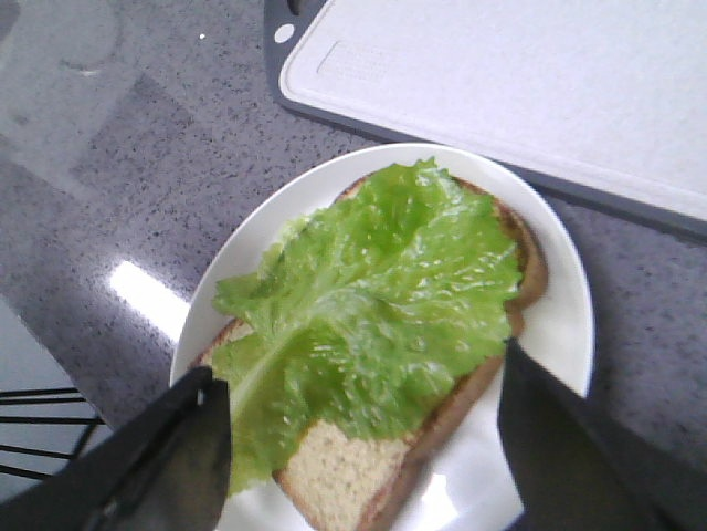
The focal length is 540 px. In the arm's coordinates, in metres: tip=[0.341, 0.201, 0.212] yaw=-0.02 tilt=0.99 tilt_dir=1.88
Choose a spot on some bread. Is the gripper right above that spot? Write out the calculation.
Bread: pixel (347, 483)
Where the gripper would land: (487, 473)
Gap right in the image ~ -0.046 m
Gap up in the image ~ -0.002 m
Image right, in the arm's axes = (cos(yaw), sin(yaw)) = (cos(-0.02), sin(-0.02)) = (1.000, -0.020)
Image up, in the arm's axes = (-sin(yaw), cos(yaw)) = (0.020, 1.000)
Move = gap right * image right + gap up * image up = -0.046 * (1.000, -0.020) + (-0.002) * (0.020, 1.000) = (-0.046, -0.001) m
New position = tip + move = (0.341, 0.201) + (-0.046, -0.001) = (0.295, 0.200) m
Distance to move = sqrt((-0.046)**2 + (-0.001)**2) = 0.046 m
Lined up (within 0.02 m)? 0.046 >= 0.02, so no
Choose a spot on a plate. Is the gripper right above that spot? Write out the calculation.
Plate: pixel (465, 491)
Where the gripper would land: (487, 473)
Gap right in the image ~ -0.009 m
Gap up in the image ~ -0.005 m
Image right, in the arm's axes = (cos(yaw), sin(yaw)) = (cos(-0.02), sin(-0.02)) = (1.000, -0.020)
Image up, in the arm's axes = (-sin(yaw), cos(yaw)) = (0.020, 1.000)
Move = gap right * image right + gap up * image up = -0.009 * (1.000, -0.020) + (-0.005) * (0.020, 1.000) = (-0.009, -0.005) m
New position = tip + move = (0.341, 0.201) + (-0.009, -0.005) = (0.332, 0.196) m
Distance to move = sqrt((-0.009)**2 + (-0.005)**2) = 0.010 m
Lined up (within 0.02 m)? 0.010 < 0.02, so yes
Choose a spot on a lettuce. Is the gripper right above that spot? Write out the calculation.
Lettuce: pixel (373, 306)
Where the gripper would land: (487, 473)
Gap right in the image ~ -0.026 m
Gap up in the image ~ 0.055 m
Image right, in the arm's axes = (cos(yaw), sin(yaw)) = (cos(-0.02), sin(-0.02)) = (1.000, -0.020)
Image up, in the arm's axes = (-sin(yaw), cos(yaw)) = (0.020, 1.000)
Move = gap right * image right + gap up * image up = -0.026 * (1.000, -0.020) + 0.055 * (0.020, 1.000) = (-0.025, 0.056) m
New position = tip + move = (0.341, 0.201) + (-0.025, 0.056) = (0.316, 0.257) m
Distance to move = sqrt((-0.025)**2 + 0.056**2) = 0.061 m
Lined up (within 0.02 m)? 0.061 >= 0.02, so no
